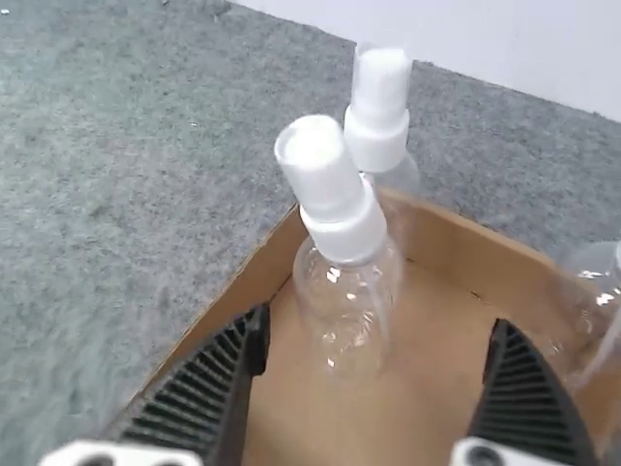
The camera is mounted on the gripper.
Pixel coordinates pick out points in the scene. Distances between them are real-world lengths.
direct distance point (x=172, y=408)–point (x=575, y=63) ... 42 cm
more distant of point (x=424, y=334) / point (x=575, y=63) ... point (x=575, y=63)
distance camera to point (x=312, y=415) ... 24 cm
